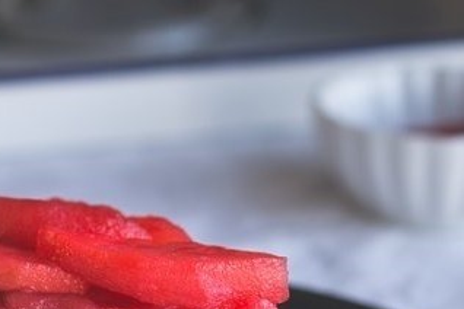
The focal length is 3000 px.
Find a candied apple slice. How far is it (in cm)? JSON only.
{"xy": [167, 268], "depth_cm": 71.4}
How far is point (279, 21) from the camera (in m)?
1.11
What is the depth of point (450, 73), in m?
0.94
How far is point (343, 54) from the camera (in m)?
0.97
